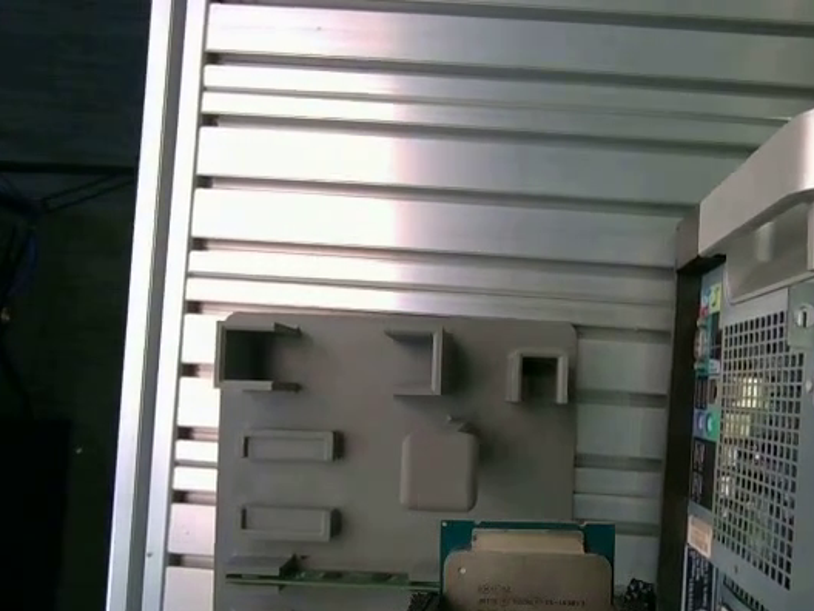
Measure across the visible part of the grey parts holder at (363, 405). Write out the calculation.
Actual size ≈ 21.6 cm
Edges: (219, 482), (572, 487)
Size in pixels = √((572 − 219)² + (487 − 482)²) = 353 px
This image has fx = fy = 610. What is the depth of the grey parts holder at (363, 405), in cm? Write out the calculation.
Distance from the camera = focal length × actual size / size in pixels = 610 × 21.6 / 353 = 37.3 cm
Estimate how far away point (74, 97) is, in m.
1.247
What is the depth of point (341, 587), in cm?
35.2
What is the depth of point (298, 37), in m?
0.385
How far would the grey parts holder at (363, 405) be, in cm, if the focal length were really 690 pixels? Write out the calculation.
Distance from the camera = focal length × actual size / size in pixels = 690 × 21.6 / 353 = 42.2 cm
